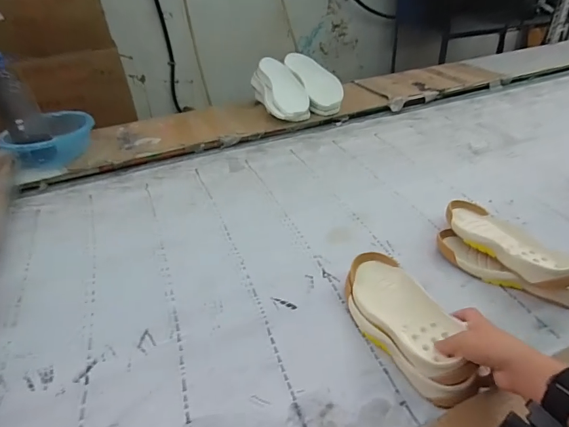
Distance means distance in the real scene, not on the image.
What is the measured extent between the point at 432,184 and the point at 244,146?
1.645ft

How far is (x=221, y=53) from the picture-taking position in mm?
2066

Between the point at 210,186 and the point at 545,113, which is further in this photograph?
the point at 545,113

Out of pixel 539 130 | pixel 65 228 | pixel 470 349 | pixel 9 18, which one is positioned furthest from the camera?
pixel 9 18

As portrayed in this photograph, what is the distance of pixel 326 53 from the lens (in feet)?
8.749

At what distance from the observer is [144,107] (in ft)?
7.681

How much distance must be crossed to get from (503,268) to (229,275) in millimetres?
452

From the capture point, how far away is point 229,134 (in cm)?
110.6

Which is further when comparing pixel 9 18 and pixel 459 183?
pixel 9 18

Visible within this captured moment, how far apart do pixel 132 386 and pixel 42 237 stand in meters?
0.443

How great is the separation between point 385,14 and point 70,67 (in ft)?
6.126

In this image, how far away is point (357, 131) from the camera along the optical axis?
114.9 centimetres

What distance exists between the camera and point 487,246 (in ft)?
2.119

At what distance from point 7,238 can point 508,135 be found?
1243mm

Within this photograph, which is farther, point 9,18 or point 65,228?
point 9,18

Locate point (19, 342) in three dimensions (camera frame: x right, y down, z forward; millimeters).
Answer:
(-400, 194, 604)

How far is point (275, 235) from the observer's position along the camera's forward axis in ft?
2.513

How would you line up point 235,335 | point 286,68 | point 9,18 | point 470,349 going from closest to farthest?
point 470,349
point 235,335
point 286,68
point 9,18

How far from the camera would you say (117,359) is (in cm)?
56.3

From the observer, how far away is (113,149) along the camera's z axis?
1.059 metres

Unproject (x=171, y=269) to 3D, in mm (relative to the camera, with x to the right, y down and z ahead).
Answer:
(-201, 100, 707)

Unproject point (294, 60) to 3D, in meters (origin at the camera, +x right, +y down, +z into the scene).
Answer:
(0.033, -0.503, 1.303)

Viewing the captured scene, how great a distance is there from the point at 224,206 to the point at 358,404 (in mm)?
501
